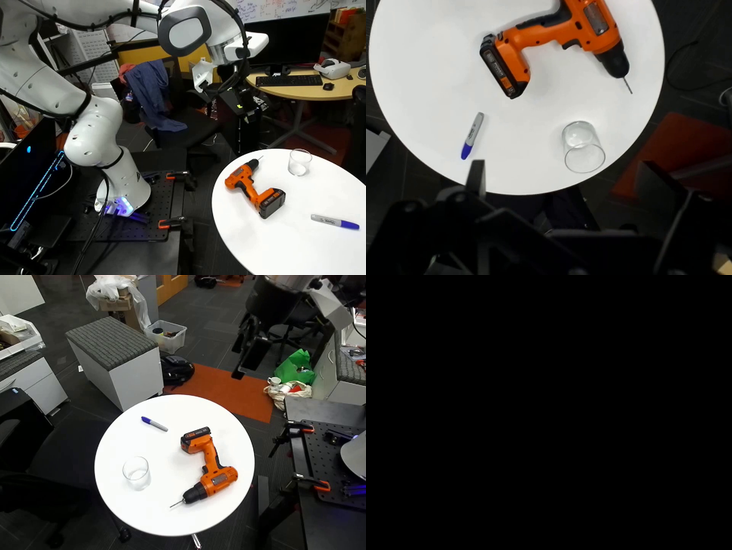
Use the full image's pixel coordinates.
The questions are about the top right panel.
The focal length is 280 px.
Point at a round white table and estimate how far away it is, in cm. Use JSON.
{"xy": [424, 68], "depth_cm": 57.5}
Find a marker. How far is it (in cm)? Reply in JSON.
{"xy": [473, 135], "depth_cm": 65.9}
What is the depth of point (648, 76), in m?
0.57
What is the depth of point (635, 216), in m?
1.99
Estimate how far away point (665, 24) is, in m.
1.25
